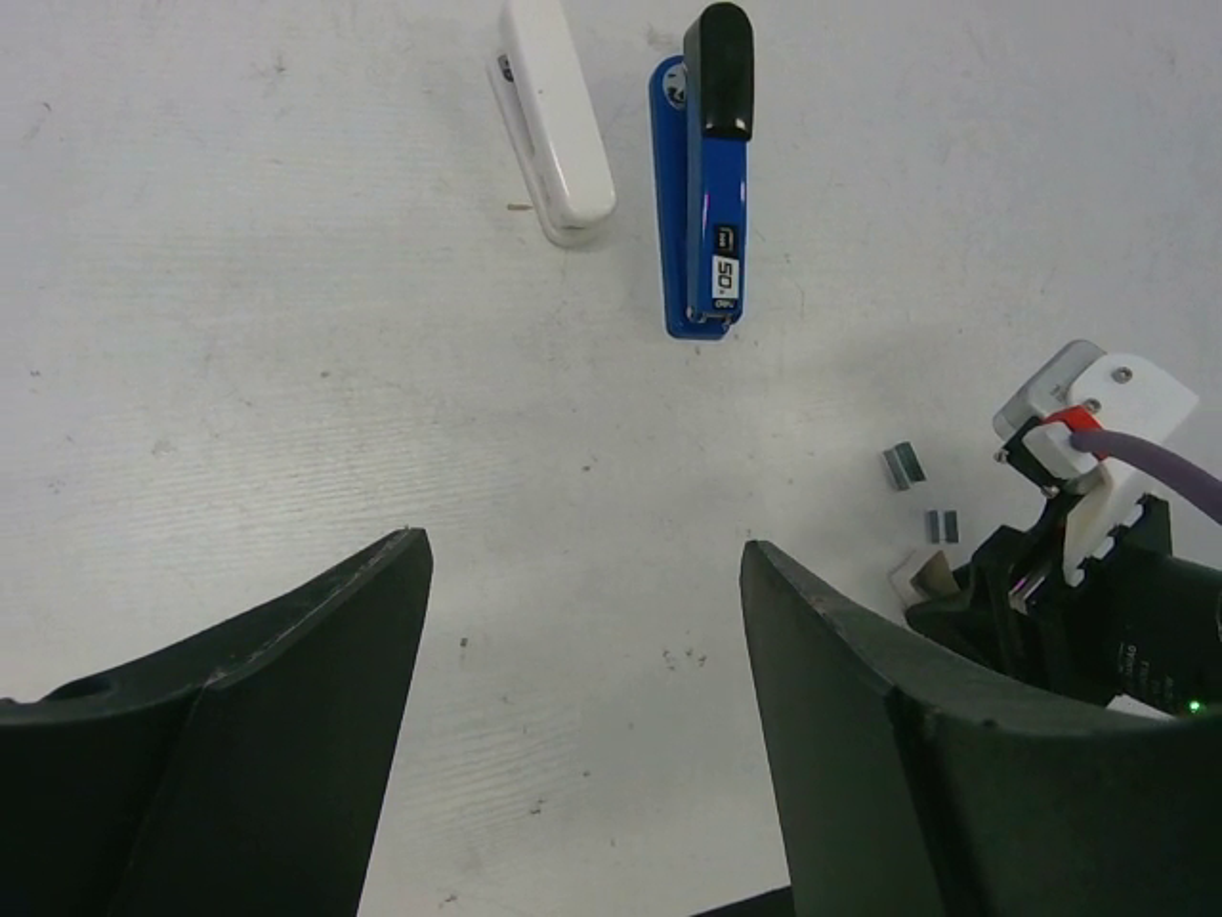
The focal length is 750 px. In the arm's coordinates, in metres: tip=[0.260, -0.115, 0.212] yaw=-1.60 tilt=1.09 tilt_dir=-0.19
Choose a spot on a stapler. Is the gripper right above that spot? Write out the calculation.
Stapler: pixel (711, 191)
Going straight down, the gripper lands at: (470, 578)
Gap right in the image ≈ 0.097 m
Gap up in the image ≈ 0.176 m
Image right, in the arm's axes = (cos(yaw), sin(yaw)) = (cos(-1.60), sin(-1.60)) = (-0.029, -1.000)
Image up, in the arm's axes = (-sin(yaw), cos(yaw)) = (1.000, -0.029)
Move = gap right · image right + gap up · image up = 0.097 · (-0.029, -1.000) + 0.176 · (1.000, -0.029) = (0.173, -0.102) m
New position = tip + move = (0.260, -0.115) + (0.173, -0.102) = (0.433, -0.217) m
Distance to move = √(0.173² + (-0.102)²) = 0.201 m
Lined up (within 0.02 m)? 0.201 ≥ 0.02, so no
